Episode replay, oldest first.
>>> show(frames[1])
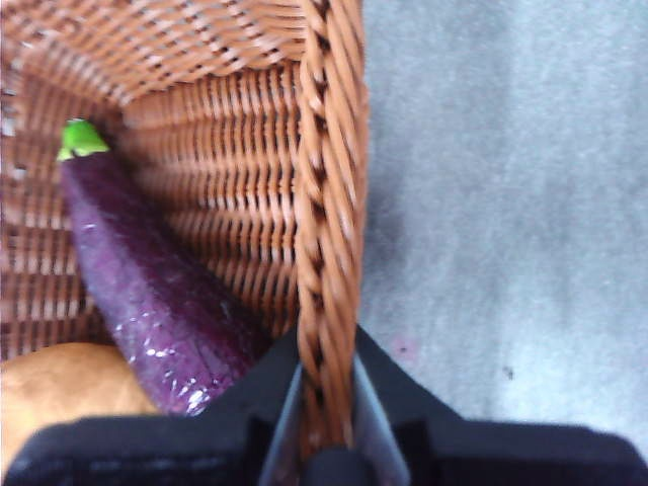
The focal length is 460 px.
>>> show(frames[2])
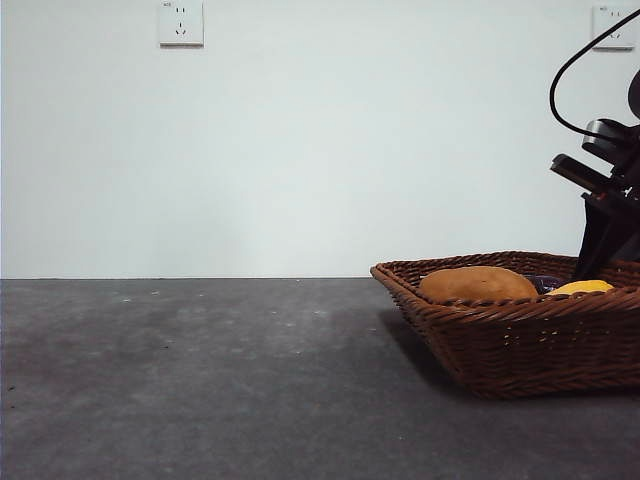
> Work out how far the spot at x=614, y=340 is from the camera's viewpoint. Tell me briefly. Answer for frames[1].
Approximately 5.9 in.
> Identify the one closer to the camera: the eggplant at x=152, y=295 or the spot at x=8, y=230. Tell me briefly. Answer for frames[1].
Going with the eggplant at x=152, y=295.
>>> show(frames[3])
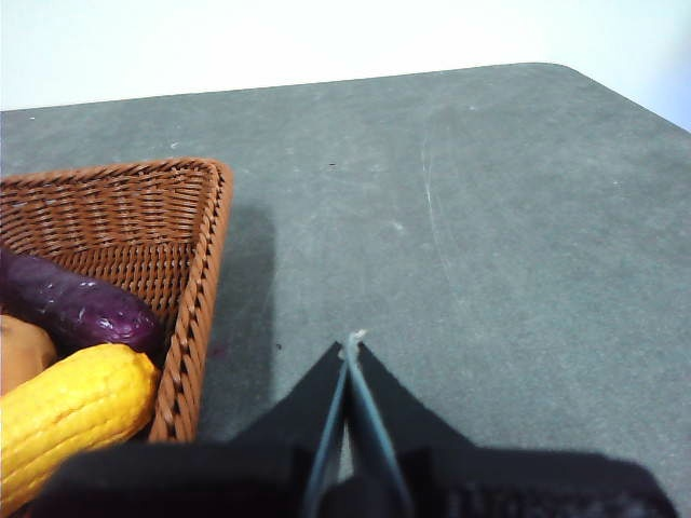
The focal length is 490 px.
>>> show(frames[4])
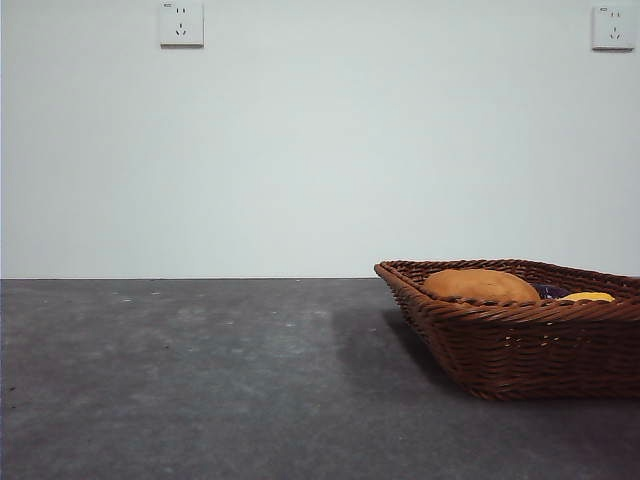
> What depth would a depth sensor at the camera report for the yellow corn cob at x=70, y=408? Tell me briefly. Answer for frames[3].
Around 7.8 in.
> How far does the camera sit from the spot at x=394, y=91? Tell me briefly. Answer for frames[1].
Looks like 7.1 in.
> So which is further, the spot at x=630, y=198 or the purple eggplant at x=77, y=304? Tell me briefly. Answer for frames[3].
The spot at x=630, y=198 is deeper.
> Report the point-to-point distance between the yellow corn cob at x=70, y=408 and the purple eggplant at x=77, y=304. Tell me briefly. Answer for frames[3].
About 2.5 in apart.
